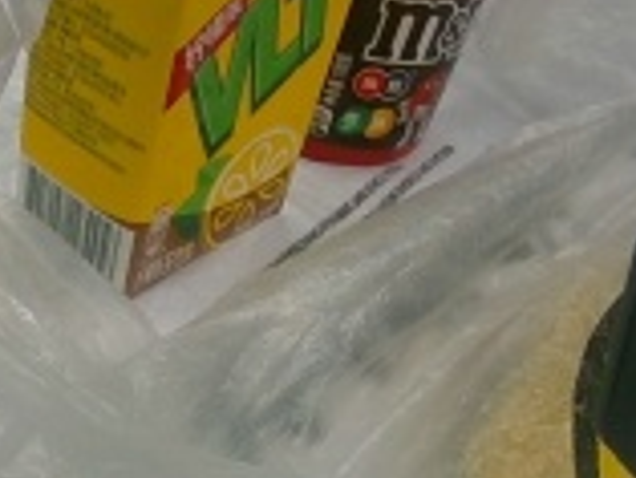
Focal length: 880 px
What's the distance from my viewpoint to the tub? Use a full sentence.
The tub sits 25 cm from the camera.

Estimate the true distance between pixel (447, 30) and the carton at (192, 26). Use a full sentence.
The distance separating pixel (447, 30) and the carton at (192, 26) is roughly 11 cm.

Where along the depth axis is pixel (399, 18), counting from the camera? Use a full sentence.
The depth of pixel (399, 18) is 25 cm.

